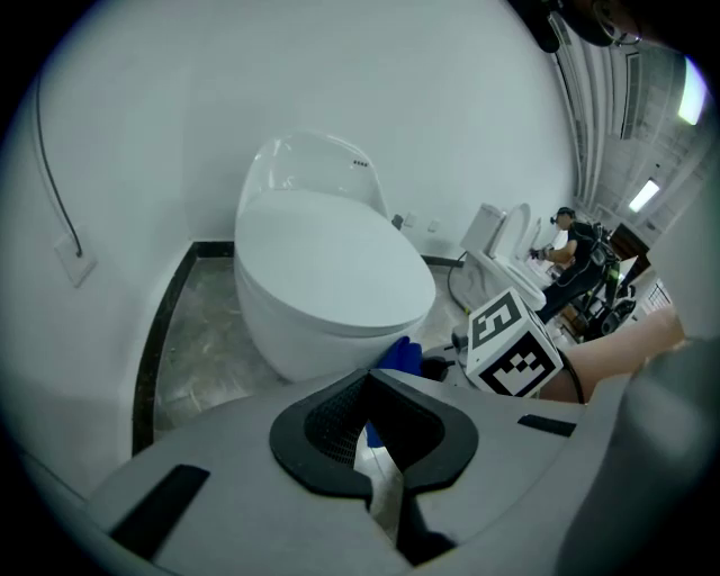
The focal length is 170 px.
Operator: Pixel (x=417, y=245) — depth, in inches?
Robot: 51.8 in.
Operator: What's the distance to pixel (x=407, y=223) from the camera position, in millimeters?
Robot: 1124 mm.
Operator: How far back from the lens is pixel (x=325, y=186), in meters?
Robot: 0.465 m.
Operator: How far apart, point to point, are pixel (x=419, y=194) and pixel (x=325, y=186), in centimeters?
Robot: 77.3 cm.
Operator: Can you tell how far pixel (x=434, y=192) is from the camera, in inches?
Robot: 40.5 in.
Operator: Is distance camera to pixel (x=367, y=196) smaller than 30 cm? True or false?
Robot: False.
